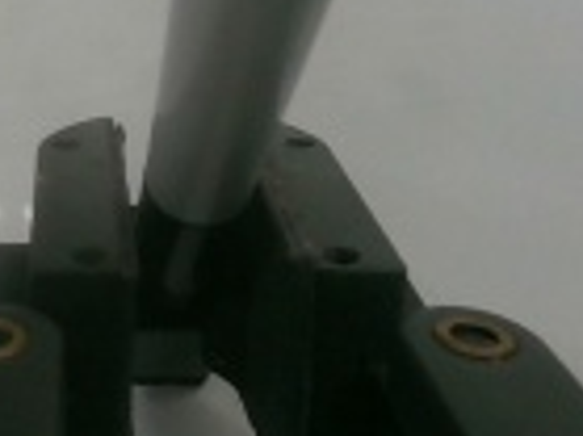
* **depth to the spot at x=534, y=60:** 13 cm
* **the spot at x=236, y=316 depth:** 10 cm
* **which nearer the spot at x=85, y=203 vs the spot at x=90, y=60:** the spot at x=85, y=203
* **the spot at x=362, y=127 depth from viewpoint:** 13 cm
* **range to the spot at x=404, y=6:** 13 cm
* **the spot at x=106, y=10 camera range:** 14 cm
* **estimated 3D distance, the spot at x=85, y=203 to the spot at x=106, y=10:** 6 cm
